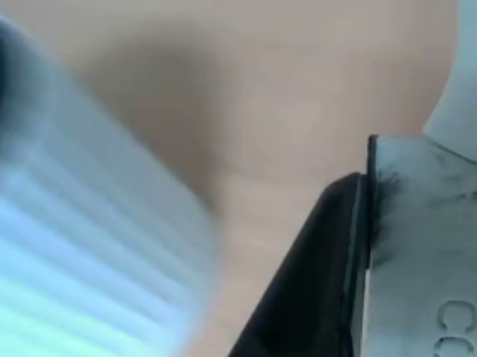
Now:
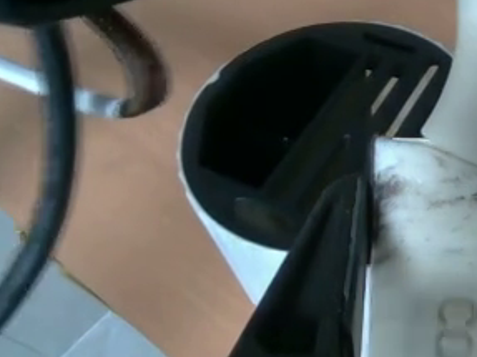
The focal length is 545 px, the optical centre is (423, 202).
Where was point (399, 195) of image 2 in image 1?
moved
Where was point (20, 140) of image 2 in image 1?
out of view
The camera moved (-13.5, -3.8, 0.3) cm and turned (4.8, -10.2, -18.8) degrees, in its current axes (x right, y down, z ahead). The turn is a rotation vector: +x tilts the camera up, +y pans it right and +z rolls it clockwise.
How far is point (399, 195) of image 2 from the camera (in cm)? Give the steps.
In image 1: it moved, so can't triangulate
Estimated depth: about 12.1 cm
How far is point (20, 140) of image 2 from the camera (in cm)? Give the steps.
In image 1: out of view, so can't triangulate
Estimated depth: about 49.7 cm
